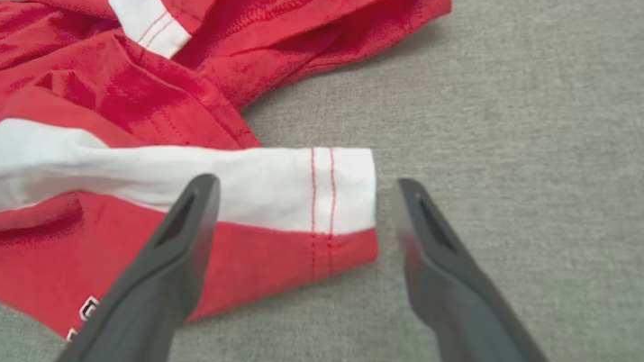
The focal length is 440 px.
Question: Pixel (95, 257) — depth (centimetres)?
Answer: About 14.5 cm.

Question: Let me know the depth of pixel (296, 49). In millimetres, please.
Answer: It's about 171 mm away.

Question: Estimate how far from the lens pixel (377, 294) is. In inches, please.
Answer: That's 5.4 in.

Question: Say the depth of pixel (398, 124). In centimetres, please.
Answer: 16.2 cm, roughly.

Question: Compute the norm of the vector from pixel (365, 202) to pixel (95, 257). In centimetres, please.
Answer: About 9.3 cm, straight-line.

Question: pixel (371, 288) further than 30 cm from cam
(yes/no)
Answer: no

